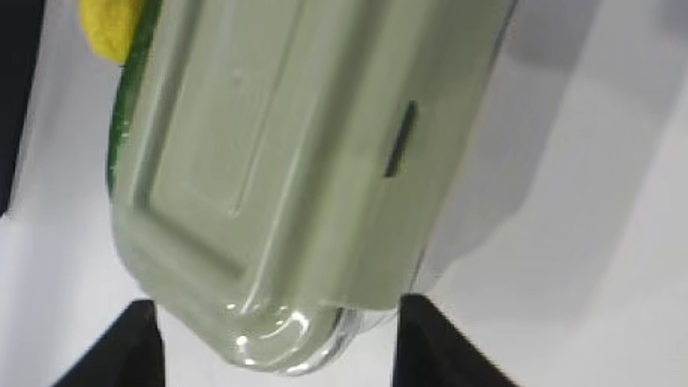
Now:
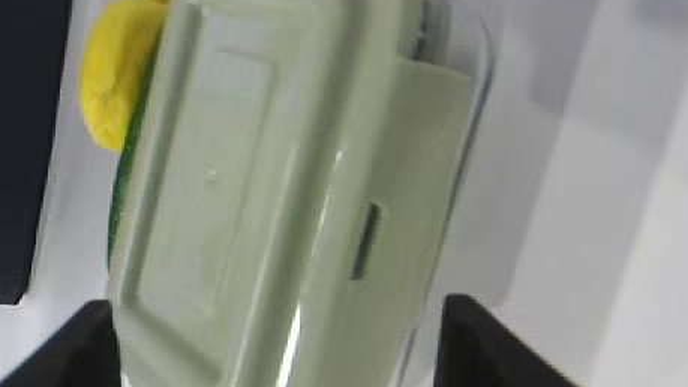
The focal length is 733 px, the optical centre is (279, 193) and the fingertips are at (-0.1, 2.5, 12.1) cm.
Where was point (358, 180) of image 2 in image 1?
[398, 78]
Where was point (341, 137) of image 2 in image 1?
[382, 33]
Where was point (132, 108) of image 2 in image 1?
[137, 15]
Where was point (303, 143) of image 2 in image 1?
[342, 40]
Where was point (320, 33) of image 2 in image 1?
out of view
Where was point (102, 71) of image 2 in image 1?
out of view
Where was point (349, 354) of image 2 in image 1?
[376, 252]
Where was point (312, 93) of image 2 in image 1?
out of view
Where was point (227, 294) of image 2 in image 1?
[251, 194]
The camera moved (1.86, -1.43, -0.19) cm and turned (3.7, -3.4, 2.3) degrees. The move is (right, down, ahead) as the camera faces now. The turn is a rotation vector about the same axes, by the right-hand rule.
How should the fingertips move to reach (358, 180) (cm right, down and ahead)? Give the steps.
In image 1: (398, 78)
Lens distortion: small
Corrected for the turn = (398, 78) rotated by (-3.7, 3.4, -2.3) degrees = (438, 120)
Parallax in x = 438 - 358 = 80 px
Pixels from centre = 438 - 279 = 159 px
Depth = (focal length × move right - pixels from centre × move ahead) / parallax = (733 × 1.86 - 159 × (-0.19)) / 80 = (1363.38 - (-30.21)) / 80 = 1393.59 / 80 = 17.4 cm
Right of the camera = (x - centre x) × depth / focal length = (358 - 279) × 17.4 / 733 = 1.9 cm
Down from the camera = (y - centre y) × depth / focal length = (180 - 193) × 17.4 / 733 = -0.3 cm
From the fingertips = (right, down, depth) - fingertips = (1.9, -0.3, 17.4) - (-0.1, 2.5, 12.1) = (2.0, -2.8, 5.3) cm
Is that point where the fingertips would close? no
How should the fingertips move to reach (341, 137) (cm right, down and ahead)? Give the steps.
In image 1: (382, 33)
Lens distortion: small
Corrected for the turn = (382, 33) rotated by (-3.7, 3.4, -2.3) degrees = (420, 76)
Parallax in x = 420 - 341 = 79 px
Pixels from centre = 420 - 279 = 141 px
Depth = (focal length × move right - pixels from centre × move ahead) / parallax = (733 × 1.86 - 141 × (-0.19)) / 79 = (1363.38 - (-26.79)) / 79 = 1390.17 / 79 = 17.6 cm
Right of the camera = (x - centre x) × depth / focal length = (341 - 279) × 17.6 / 733 = 1.5 cm
Down from the camera = (y - centre y) × depth / focal length = (137 - 193) × 17.6 / 733 = -1.3 cm
From the fingertips = (right, down, depth) - fingertips = (1.5, -1.3, 17.6) - (-0.1, 2.5, 12.1) = (1.6, -3.8, 5.5) cm
Is that point where the fingertips would close? no
